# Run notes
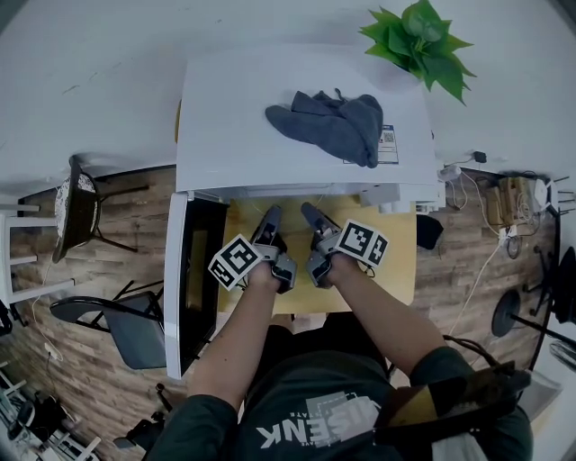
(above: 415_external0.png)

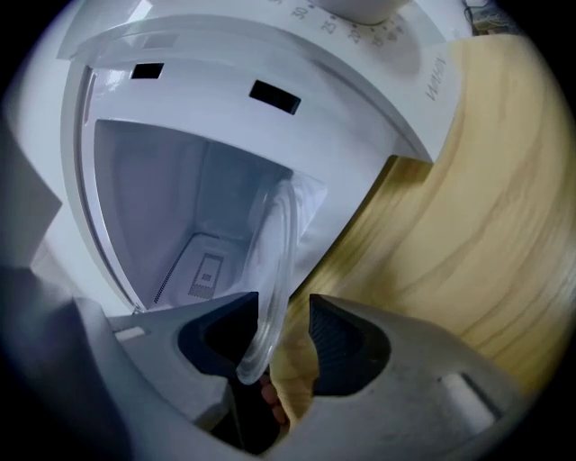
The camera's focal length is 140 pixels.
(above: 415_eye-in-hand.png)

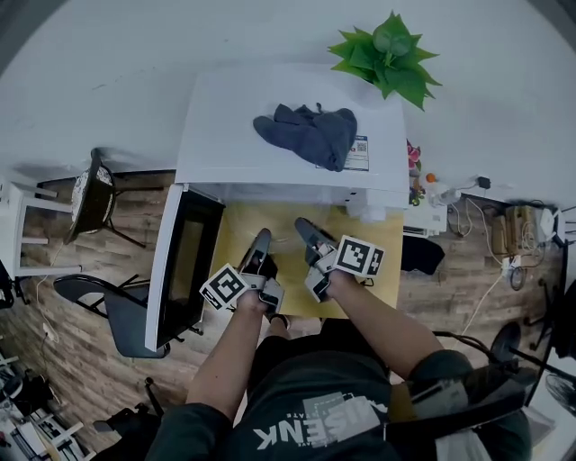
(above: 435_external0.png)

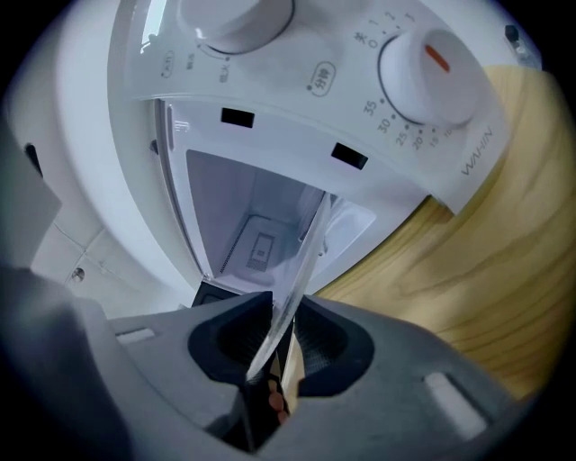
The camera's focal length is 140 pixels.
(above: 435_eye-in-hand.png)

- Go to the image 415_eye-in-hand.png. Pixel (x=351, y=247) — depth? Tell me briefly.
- About 110 millimetres.
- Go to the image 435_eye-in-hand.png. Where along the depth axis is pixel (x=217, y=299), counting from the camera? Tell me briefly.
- About 267 millimetres.
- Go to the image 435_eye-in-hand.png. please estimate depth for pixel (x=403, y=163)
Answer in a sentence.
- I'd estimate 74 millimetres.
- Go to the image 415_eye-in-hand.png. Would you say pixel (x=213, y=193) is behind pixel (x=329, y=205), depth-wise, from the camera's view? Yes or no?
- yes
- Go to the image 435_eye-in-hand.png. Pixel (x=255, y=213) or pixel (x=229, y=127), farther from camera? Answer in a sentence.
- My answer is pixel (x=255, y=213).
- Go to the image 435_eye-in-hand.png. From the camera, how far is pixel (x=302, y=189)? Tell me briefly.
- Roughly 383 millimetres.
